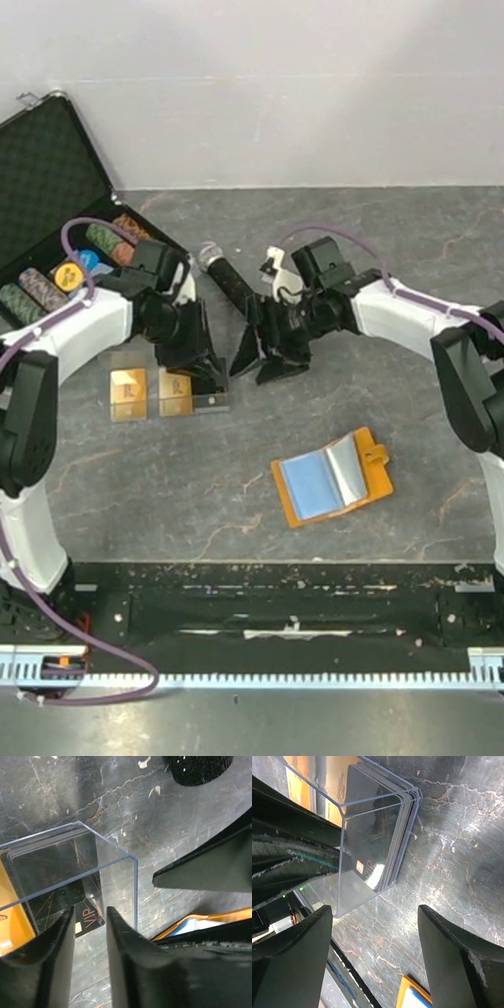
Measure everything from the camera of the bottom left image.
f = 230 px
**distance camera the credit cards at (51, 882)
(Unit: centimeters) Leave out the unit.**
14

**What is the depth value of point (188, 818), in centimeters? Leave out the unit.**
22

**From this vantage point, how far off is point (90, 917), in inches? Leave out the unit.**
7

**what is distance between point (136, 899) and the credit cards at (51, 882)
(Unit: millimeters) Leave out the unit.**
106

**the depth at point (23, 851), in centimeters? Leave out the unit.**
14

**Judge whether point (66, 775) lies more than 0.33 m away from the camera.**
No

